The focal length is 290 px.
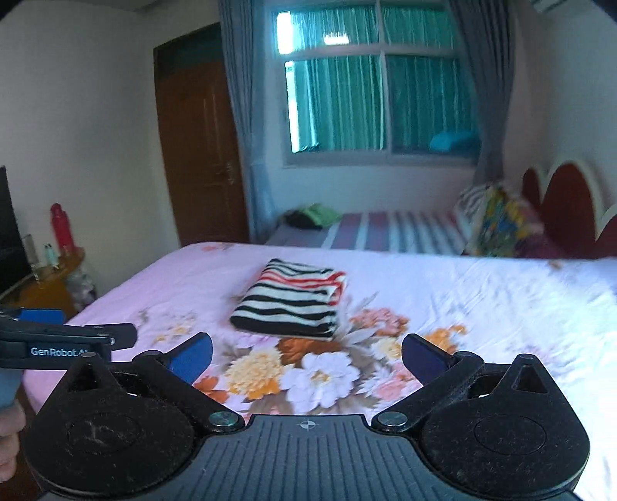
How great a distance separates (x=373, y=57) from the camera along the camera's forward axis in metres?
1.723

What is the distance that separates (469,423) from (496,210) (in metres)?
1.749

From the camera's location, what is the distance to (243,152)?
2028 mm

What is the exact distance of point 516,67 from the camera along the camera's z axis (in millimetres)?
1364

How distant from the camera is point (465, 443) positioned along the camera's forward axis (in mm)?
44

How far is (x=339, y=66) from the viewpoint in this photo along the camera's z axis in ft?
5.968

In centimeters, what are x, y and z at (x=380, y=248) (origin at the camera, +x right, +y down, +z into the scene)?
(39.7, -9.3, 153.8)

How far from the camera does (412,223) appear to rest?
1.848 meters

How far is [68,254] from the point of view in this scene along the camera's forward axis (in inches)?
55.07

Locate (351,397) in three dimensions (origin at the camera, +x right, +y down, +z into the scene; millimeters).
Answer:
(60, 183, 365)

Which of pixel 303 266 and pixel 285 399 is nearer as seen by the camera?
pixel 285 399

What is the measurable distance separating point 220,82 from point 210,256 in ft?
5.845

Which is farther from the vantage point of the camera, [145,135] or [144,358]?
[145,135]

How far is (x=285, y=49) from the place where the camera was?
1.813m

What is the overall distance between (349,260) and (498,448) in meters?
0.812

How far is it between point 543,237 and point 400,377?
1.531 m

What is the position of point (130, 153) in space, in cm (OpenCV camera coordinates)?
(-153.0, -96.8, 199.3)

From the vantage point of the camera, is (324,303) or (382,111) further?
(382,111)

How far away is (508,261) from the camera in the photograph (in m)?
0.726

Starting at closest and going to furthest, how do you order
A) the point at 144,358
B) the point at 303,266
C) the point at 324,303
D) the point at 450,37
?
the point at 144,358 < the point at 324,303 < the point at 303,266 < the point at 450,37

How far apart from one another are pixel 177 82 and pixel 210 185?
1.027 meters

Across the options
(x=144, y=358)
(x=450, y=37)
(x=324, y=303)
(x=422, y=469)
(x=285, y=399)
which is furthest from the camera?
(x=450, y=37)

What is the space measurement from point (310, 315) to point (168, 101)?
2514 millimetres
